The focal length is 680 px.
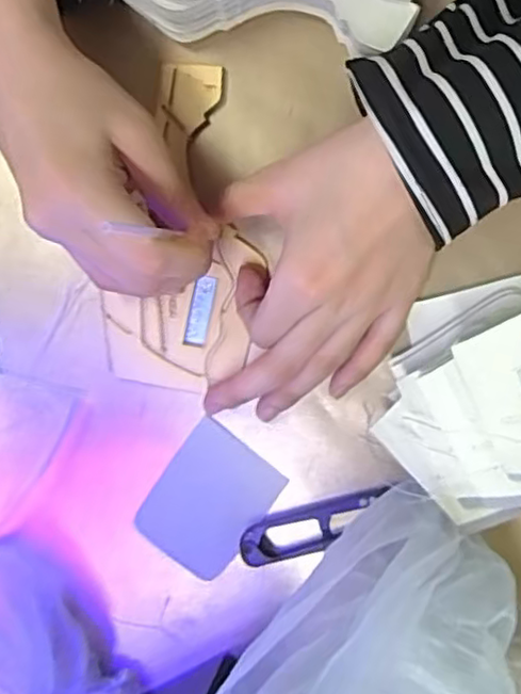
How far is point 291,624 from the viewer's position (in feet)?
0.930

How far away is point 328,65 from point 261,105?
0.134 ft

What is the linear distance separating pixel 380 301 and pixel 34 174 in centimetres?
15.7

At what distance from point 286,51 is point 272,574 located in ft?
0.854

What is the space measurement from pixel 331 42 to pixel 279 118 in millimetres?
48

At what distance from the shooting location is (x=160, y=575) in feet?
1.188

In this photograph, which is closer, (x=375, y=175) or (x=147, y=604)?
(x=375, y=175)

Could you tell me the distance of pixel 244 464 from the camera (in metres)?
0.354

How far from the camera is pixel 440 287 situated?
1.088ft

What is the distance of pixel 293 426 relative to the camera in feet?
1.149

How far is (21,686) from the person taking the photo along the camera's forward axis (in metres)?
0.319

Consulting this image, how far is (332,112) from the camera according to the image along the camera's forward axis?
340 mm

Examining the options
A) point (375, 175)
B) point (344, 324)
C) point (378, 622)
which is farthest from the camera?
point (344, 324)

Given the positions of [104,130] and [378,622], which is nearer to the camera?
[378,622]

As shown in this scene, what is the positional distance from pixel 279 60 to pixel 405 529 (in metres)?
0.236

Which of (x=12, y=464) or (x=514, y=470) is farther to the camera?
(x=12, y=464)

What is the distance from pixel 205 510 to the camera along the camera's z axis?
1.173ft

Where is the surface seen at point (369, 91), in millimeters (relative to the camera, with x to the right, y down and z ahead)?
(48, -113, 287)

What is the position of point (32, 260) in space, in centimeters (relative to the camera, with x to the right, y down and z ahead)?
(-11.6, -4.7, 37.2)

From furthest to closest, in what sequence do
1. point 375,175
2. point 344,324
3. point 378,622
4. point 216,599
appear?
point 216,599, point 344,324, point 375,175, point 378,622

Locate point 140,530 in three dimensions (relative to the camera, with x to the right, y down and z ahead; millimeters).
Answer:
(-55, 85, 359)

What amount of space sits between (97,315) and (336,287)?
13.1cm

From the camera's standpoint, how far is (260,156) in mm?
351
